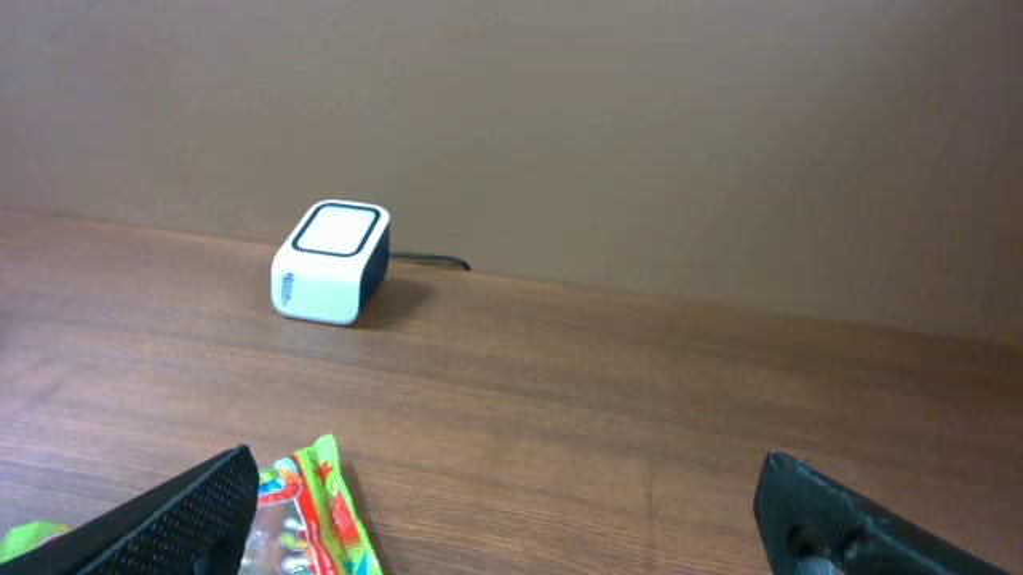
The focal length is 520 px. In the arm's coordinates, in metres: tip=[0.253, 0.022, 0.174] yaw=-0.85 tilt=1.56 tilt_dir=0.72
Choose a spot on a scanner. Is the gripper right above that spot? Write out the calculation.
Scanner: pixel (331, 264)
Where the gripper would land: below the image
Offset right in the image ≈ -0.158 m
Offset up in the image ≈ 0.377 m
Image right, in the arm's axes = (cos(yaw), sin(yaw)) = (cos(-0.85), sin(-0.85)) = (0.660, -0.751)
Image up, in the arm's axes = (-sin(yaw), cos(yaw)) = (0.751, 0.660)
Move = offset right × image right + offset up × image up = -0.158 × (0.660, -0.751) + 0.377 × (0.751, 0.660) = (0.179, 0.367) m
Goal = tip + move = (0.253, 0.022) + (0.179, 0.367) = (0.432, 0.389) m
Distance to move = √(0.179² + 0.367²) = 0.408 m
Lined up (within 0.02 m)? 0.408 ≥ 0.02, so no
